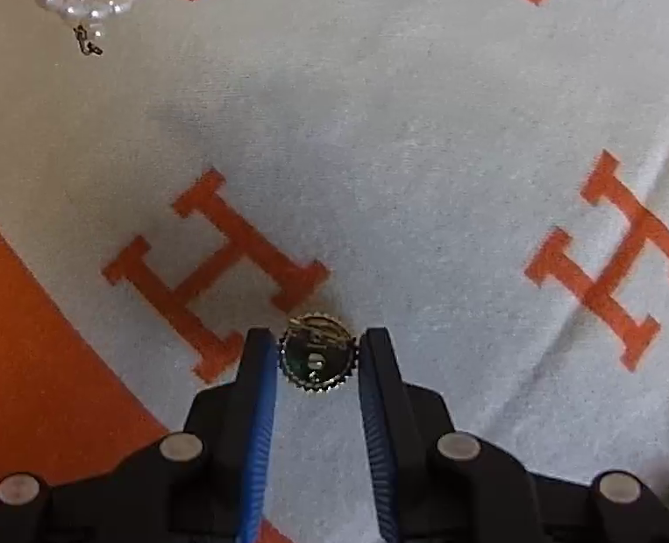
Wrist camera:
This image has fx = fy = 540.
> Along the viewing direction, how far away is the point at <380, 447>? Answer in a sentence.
The distance from the camera to the point at <380, 447> comes out to 3.7 in.
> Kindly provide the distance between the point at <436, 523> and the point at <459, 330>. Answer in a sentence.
Measured point to point, the point at <436, 523> and the point at <459, 330> are 2.6 in apart.
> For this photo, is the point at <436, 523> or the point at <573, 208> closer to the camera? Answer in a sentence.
Out of the point at <436, 523> and the point at <573, 208>, closest to the camera is the point at <436, 523>.
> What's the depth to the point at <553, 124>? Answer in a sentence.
Along the camera's viewing axis, the point at <553, 124> is 5.4 in out.
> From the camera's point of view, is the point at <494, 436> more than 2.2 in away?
Yes.
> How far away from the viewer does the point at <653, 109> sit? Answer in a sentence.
The z-distance from the camera to the point at <653, 109> is 5.3 in.
